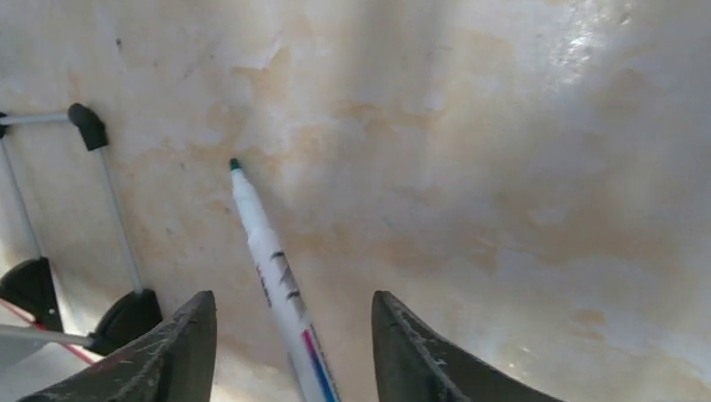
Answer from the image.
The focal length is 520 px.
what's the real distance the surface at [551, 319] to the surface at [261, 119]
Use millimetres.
They're about 105mm apart.
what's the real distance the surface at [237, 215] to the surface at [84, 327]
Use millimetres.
They're about 250mm apart.
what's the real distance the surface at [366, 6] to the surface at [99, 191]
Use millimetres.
They're about 201mm apart.
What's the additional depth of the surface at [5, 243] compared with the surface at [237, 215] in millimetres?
That's about 235mm.
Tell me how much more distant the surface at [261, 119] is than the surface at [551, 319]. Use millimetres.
By about 41mm.
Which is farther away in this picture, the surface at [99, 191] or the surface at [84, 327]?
Farther: the surface at [84, 327]
